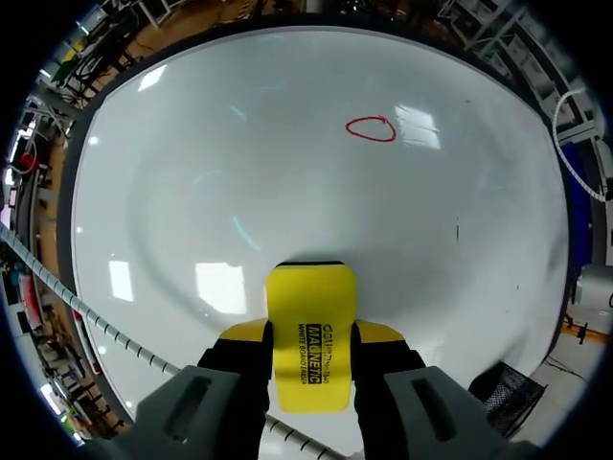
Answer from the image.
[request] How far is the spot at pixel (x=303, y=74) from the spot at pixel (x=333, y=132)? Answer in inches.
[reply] 2.7 in
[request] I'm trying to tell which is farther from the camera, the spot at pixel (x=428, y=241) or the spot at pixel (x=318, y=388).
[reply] the spot at pixel (x=428, y=241)
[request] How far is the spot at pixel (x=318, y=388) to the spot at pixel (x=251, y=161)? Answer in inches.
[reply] 6.0 in
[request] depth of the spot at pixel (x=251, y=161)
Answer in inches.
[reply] 5.2 in
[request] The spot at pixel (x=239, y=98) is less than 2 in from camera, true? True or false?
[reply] false
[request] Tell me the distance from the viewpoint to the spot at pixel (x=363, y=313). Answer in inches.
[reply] 5.2 in
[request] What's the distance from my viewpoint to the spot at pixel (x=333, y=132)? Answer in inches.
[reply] 5.2 in
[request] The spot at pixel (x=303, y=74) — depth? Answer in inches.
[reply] 5.3 in
